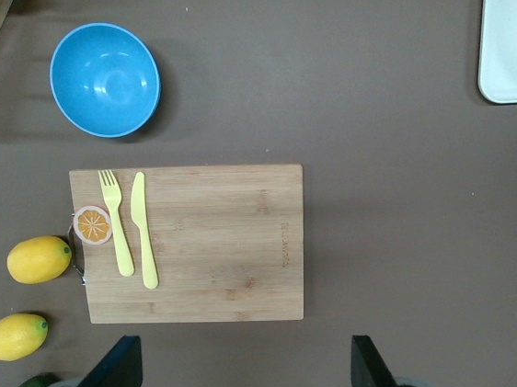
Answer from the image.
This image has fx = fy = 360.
### How far does the wooden cutting board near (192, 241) sit from the gripper fingertips, in centimetres? Just the number.
36.9

